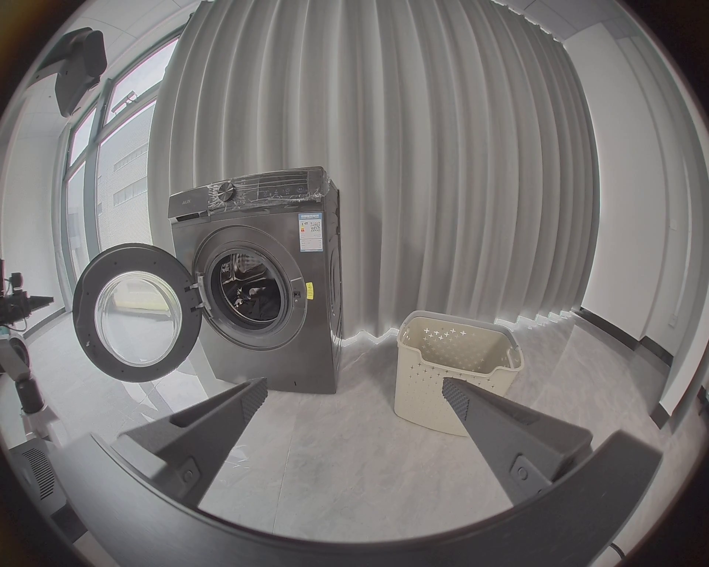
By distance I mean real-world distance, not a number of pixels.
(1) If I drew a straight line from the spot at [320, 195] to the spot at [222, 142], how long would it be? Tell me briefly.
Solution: Around 0.823 meters, point to point.
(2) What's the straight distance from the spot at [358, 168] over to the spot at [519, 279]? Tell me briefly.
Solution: 1.221 meters
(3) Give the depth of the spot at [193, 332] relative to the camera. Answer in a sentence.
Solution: The depth is 0.556 meters.
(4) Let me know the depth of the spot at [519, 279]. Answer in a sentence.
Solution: It's about 1.040 meters away.
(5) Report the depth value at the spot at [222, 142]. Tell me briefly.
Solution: Close to 0.735 meters.
